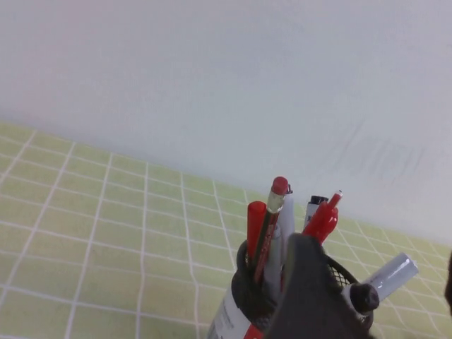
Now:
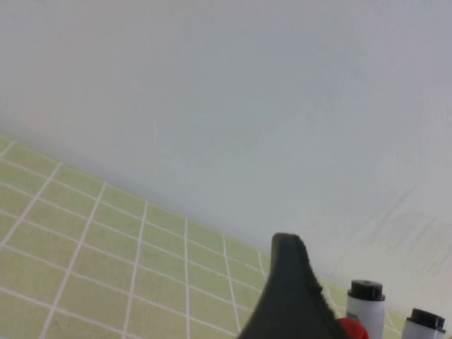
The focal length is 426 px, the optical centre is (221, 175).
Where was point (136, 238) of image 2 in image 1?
[143, 191]
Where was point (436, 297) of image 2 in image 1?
[396, 206]
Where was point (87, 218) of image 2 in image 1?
[102, 181]
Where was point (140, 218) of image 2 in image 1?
[144, 176]
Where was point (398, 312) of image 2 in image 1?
[369, 223]
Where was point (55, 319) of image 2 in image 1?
[92, 248]
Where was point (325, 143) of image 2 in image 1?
[282, 94]
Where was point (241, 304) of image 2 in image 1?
[229, 228]
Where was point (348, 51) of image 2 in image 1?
[287, 16]
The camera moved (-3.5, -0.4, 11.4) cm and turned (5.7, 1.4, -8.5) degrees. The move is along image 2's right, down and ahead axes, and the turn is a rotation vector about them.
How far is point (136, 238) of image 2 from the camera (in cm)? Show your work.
Same point in image 1: (143, 191)
Lens distortion: small
Without the rotation = (143, 191) rotated by (-5.7, -1.4, 8.5) degrees = (127, 221)
Shift in y = 221 - 238 = -17 px
Pixels from centre = 221 - 175 = 46 px
Depth = (focal length · move down - pixels from centre · move ahead) / shift = (426 · (-0.4) - 46 · 11.4) / (-17) = (-170.4 - 524.4) / (-17) = -694.8 / (-17) = 40.9 cm
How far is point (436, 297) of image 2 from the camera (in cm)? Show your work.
Same point in image 1: (396, 206)
Lens distortion: small
Without the rotation = (396, 206) rotated by (-5.7, -1.4, 8.5) degrees = (377, 273)
Shift in x = 377 - 436 = -59 px
Pixels from centre = 377 - 221 = 156 px
Depth = (focal length · move right - pixels from centre · move ahead) / shift = (426 · (-3.5) - 156 · 11.4) / (-59) = (-1491 - 1778.4) / (-59) = -3269.4 / (-59) = 55.4 cm
